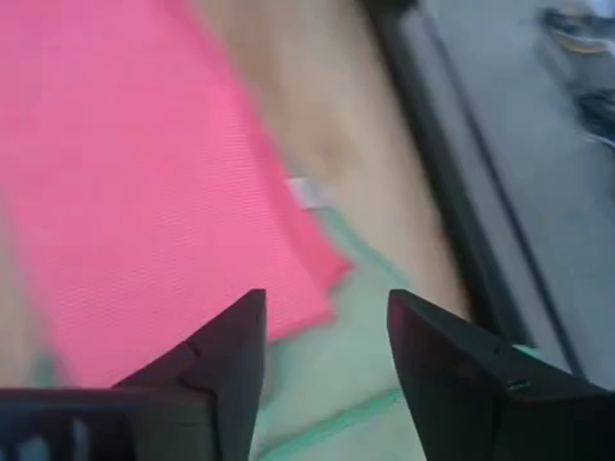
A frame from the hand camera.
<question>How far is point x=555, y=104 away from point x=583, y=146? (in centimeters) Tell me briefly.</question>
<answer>The distance separating point x=555, y=104 and point x=583, y=146 is roughly 27.9 centimeters.</answer>
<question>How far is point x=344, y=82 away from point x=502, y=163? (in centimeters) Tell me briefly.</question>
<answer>The distance separating point x=344, y=82 and point x=502, y=163 is roughly 185.9 centimeters.</answer>
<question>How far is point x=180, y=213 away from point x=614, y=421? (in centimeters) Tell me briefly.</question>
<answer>The distance separating point x=180, y=213 and point x=614, y=421 is roughly 20.4 centimeters.</answer>
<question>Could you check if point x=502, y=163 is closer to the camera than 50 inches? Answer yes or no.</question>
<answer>No.</answer>
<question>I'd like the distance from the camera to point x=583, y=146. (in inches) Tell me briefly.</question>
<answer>Point x=583, y=146 is at a depth of 92.0 inches.</answer>
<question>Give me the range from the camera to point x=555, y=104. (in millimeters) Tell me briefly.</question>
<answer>The range from the camera to point x=555, y=104 is 2367 millimeters.</answer>
